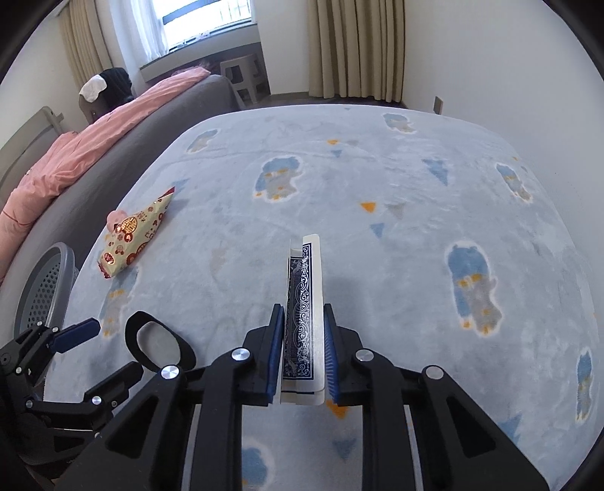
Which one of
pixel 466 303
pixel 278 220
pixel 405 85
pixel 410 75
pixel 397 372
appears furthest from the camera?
pixel 405 85

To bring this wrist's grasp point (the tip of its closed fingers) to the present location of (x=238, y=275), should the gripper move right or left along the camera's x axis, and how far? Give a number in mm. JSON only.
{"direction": "left", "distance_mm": 54}

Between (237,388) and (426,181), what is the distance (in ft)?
0.869

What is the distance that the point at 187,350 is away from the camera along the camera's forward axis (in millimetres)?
143

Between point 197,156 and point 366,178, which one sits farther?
point 197,156

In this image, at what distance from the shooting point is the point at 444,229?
189mm

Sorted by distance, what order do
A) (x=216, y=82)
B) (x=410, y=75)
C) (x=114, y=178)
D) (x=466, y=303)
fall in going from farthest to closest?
(x=410, y=75) → (x=216, y=82) → (x=114, y=178) → (x=466, y=303)

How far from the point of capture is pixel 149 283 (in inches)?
7.48

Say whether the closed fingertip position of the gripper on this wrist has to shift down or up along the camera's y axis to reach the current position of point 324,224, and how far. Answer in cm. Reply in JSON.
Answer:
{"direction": "up", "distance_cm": 6.2}

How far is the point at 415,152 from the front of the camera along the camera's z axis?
0.868ft

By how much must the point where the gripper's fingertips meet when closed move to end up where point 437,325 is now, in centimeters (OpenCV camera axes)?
(9.6, 1.6, 1.2)

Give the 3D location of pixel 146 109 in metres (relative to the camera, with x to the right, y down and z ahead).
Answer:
(-0.516, -0.473, 0.525)

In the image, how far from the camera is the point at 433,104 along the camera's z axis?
2.813ft

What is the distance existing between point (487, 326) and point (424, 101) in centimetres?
133.6

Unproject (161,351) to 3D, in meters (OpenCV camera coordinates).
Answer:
(-0.115, 0.080, 0.150)

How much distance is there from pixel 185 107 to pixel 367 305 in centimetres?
86.6

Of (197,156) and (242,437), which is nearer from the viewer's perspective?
(242,437)

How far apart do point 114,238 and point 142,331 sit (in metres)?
0.115

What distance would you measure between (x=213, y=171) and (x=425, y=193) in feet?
0.863

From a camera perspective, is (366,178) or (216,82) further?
(216,82)

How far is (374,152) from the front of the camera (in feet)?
0.880

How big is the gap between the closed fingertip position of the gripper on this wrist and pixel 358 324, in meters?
0.045

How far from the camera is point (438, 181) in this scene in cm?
22.8

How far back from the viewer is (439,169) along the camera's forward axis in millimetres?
241

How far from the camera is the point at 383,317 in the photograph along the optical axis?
152 millimetres

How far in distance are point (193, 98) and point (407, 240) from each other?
0.896 metres

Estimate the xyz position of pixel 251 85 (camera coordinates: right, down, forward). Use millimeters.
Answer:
(-441, -1447, 1583)
